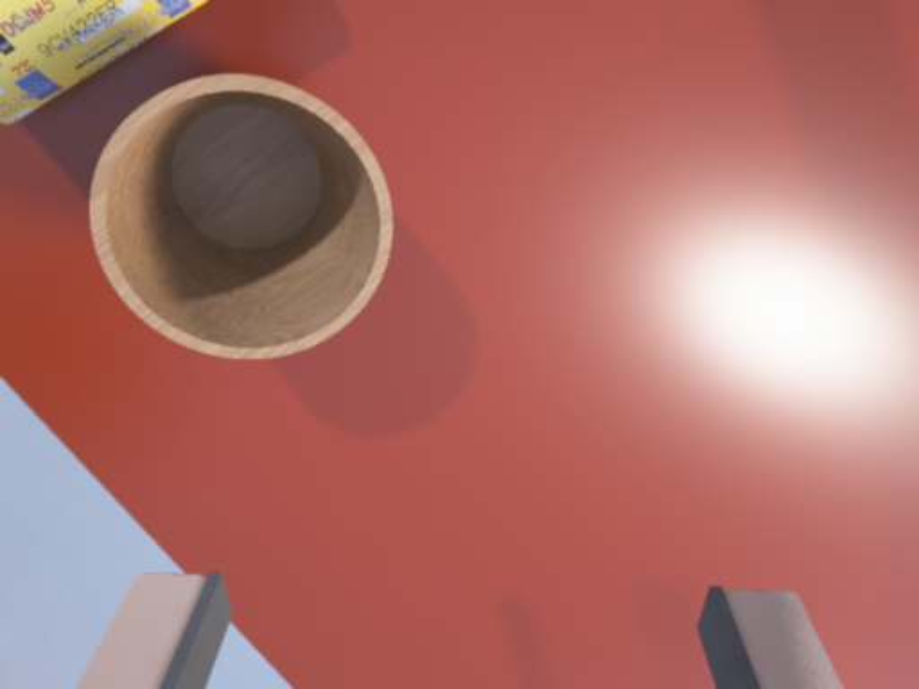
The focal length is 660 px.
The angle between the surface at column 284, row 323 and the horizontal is 87°.
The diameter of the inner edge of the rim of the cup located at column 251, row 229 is 90 mm.
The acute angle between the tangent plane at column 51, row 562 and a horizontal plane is 0°.
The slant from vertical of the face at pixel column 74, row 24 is 60°.
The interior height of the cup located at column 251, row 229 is 88 mm.
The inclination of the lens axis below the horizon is 60°.
